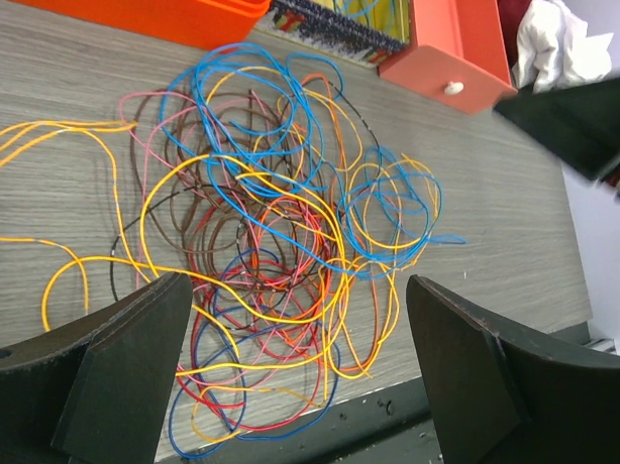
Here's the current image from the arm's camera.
Q1. Next: the surface at 489,101 or the surface at 149,427, which is closer to the camera? Reply in plain English.
A1. Measured from the camera, the closer of the surface at 489,101 and the surface at 149,427 is the surface at 149,427.

Q2. Determine the distance from the surface at 407,354 to the surface at 382,436. Give it in millimetres. Roughly is fine. Reply in plain English.
A2. The actual distance between the surface at 407,354 and the surface at 382,436 is close to 79 millimeters.

Q3. Estimate the true distance between the surface at 314,175 and the surface at 208,343. Give it in millimetres. Roughly is fine. Reply in plain English.
A3. The real-world distance between the surface at 314,175 and the surface at 208,343 is approximately 173 millimeters.

Q4. Guess how far the surface at 158,206 is from the lens. Give it in millimetres. Roughly is fine. Reply in plain English.
A4. The photo places the surface at 158,206 at a depth of 274 millimeters.

Q5. Out of the surface at 208,343 and the surface at 314,175, which one is the farther away? Reply in plain English.
A5. Of the surface at 208,343 and the surface at 314,175, the more remote from the camera is the surface at 314,175.

Q6. What is the Euclidean distance between the surface at 158,206 and the surface at 149,427 in millimetres? Roughly is fine. Reply in plain English.
A6. The distance separating the surface at 158,206 and the surface at 149,427 is roughly 190 millimeters.

Q7. What depth does the camera see the surface at 407,354 at in millimetres? Roughly is fine. Reply in plain English.
A7. Seen from the camera, the surface at 407,354 lies at a depth of 389 millimeters.

